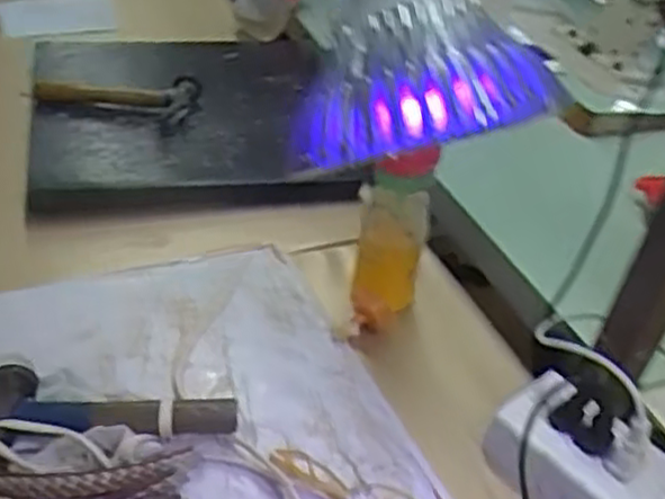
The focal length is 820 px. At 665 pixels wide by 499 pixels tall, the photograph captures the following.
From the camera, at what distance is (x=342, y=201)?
767mm

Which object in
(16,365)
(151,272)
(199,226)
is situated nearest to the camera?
(16,365)

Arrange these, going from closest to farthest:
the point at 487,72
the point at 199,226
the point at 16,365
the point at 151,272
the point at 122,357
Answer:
the point at 487,72 < the point at 16,365 < the point at 122,357 < the point at 151,272 < the point at 199,226

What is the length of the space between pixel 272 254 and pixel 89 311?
6.32 inches

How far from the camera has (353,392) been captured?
1.913ft

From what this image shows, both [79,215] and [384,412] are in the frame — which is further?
[79,215]

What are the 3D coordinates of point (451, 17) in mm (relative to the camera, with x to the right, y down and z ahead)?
(35, -68, 247)

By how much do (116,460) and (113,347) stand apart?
0.113 metres

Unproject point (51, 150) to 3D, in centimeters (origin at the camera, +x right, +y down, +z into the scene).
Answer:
(-25.6, -9.0, 74.6)

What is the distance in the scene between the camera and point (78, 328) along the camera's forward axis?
23.32 inches

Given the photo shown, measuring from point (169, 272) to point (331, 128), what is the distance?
0.441 meters

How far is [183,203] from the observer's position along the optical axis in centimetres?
72.6

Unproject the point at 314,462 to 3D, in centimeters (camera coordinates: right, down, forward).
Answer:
(-1.2, 13.9, 53.0)

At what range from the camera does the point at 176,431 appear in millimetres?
523

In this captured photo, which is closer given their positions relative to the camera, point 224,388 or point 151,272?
point 224,388

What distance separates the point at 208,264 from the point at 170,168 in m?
0.127

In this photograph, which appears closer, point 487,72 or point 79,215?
point 487,72

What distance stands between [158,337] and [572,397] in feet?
0.960

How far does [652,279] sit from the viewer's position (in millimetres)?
511

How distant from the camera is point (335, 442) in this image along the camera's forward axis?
54.7cm

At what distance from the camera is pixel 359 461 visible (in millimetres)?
532

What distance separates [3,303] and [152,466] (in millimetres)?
198

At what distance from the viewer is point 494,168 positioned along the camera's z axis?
0.818 metres
